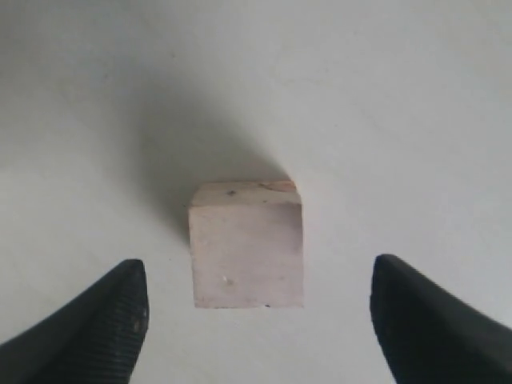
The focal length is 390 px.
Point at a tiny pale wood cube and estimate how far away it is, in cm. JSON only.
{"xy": [246, 224], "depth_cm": 13.8}
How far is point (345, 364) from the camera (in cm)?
19.0
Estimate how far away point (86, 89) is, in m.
0.168
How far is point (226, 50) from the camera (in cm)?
16.6
